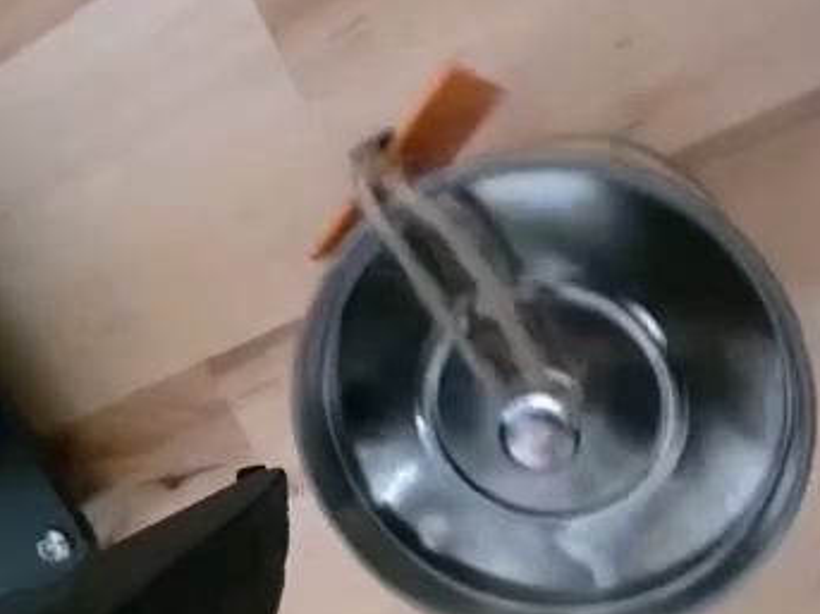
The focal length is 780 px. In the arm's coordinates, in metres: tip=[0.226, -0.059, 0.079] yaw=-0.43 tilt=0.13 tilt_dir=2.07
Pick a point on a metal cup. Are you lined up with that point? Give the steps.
Metal cup: at (553, 426)
Where the gripper would land: (573, 495)
Gap right in the image ≈ -0.003 m
Gap up in the image ≈ 0.013 m
Image right, in the arm's axes = (cos(yaw), sin(yaw)) = (cos(-0.43), sin(-0.43)) = (0.909, -0.417)
Image up, in the arm's axes = (-sin(yaw), cos(yaw)) = (0.417, 0.909)
Move = gap right × image right + gap up × image up = -0.003 × (0.909, -0.417) + 0.013 × (0.417, 0.909) = (0.003, 0.013) m
New position = tip + move = (0.226, -0.059) + (0.003, 0.013) = (0.229, -0.046) m
Length of the move = √(0.003² + 0.013²) = 0.013 m
Lined up (within 0.02 m)? 0.013 < 0.02, so yes
